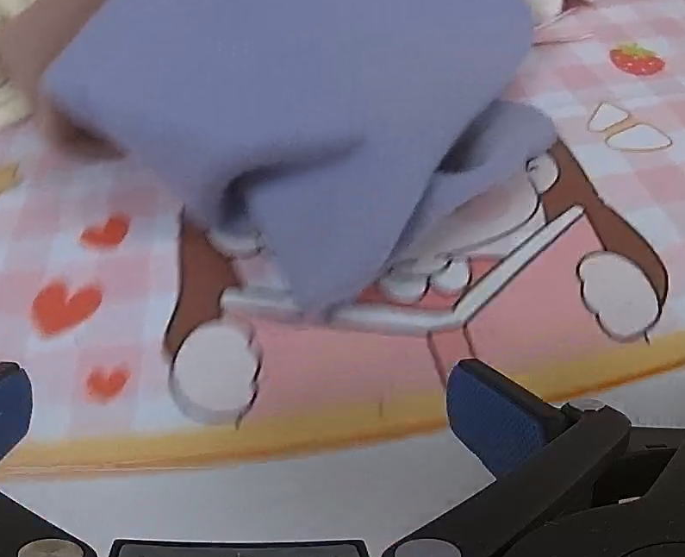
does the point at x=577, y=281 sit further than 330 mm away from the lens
No.

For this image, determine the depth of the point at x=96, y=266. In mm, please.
281 mm.

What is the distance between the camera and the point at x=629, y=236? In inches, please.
10.5 in.

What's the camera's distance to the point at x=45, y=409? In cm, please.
22.7 cm.

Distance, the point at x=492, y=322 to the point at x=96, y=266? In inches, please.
6.9 in.

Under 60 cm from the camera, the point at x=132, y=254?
Yes.

